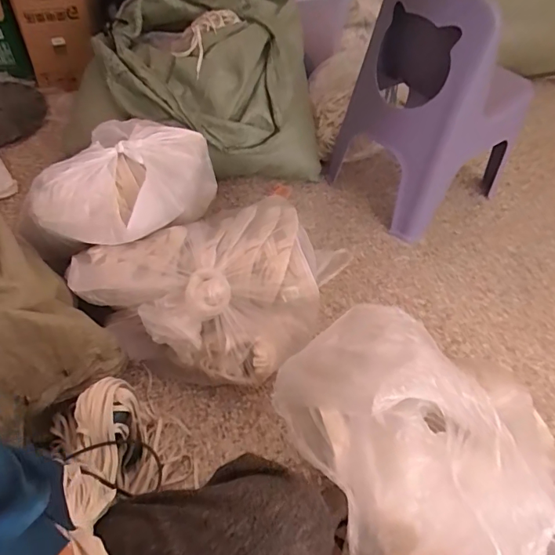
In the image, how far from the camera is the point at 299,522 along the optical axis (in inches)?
14.85

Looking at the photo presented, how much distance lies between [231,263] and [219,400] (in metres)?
0.287

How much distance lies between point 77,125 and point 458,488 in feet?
4.165

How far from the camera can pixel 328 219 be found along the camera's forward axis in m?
1.235

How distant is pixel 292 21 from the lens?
113.2 cm

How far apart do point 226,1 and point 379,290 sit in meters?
0.783

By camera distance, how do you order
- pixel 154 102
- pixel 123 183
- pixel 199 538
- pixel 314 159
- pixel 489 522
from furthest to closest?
1. pixel 314 159
2. pixel 154 102
3. pixel 123 183
4. pixel 489 522
5. pixel 199 538

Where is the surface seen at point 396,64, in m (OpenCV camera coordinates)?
(0.284, -0.514, 1.108)

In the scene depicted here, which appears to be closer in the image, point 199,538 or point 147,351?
point 199,538

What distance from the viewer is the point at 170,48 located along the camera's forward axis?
105.9 centimetres

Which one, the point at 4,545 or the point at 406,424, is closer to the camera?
the point at 4,545

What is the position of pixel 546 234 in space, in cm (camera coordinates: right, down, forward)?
(71.0, -11.5, 126.2)

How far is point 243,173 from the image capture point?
123.9cm

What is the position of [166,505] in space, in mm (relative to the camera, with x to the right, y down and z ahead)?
(-98, 200, 398)

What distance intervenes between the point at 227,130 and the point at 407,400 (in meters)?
0.780

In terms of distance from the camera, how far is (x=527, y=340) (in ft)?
3.484

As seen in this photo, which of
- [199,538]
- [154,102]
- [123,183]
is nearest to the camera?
[199,538]

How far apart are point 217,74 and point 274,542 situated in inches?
39.00

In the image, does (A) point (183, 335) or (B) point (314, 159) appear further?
(B) point (314, 159)

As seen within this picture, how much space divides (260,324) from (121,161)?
41.3 centimetres

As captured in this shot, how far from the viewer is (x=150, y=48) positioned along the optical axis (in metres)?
1.065

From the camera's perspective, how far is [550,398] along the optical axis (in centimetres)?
97.9

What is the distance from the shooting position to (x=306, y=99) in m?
1.199
